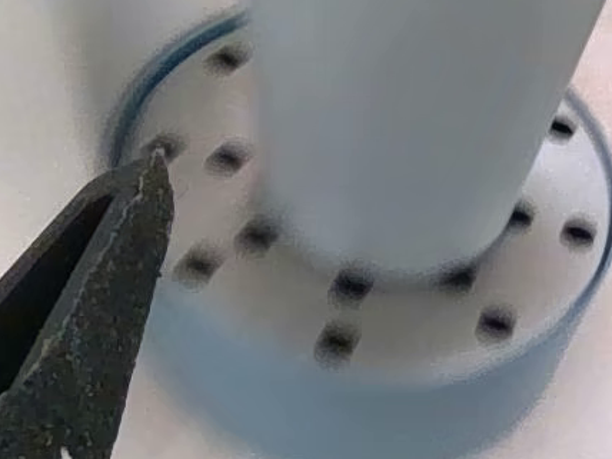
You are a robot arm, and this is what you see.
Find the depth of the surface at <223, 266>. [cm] 21.5 cm
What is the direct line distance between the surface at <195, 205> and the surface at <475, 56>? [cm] 8.5 cm
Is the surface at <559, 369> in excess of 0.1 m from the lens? Yes
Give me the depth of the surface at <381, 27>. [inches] 6.4 in
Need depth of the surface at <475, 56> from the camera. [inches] 6.5 in
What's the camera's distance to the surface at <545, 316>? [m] 0.203 m
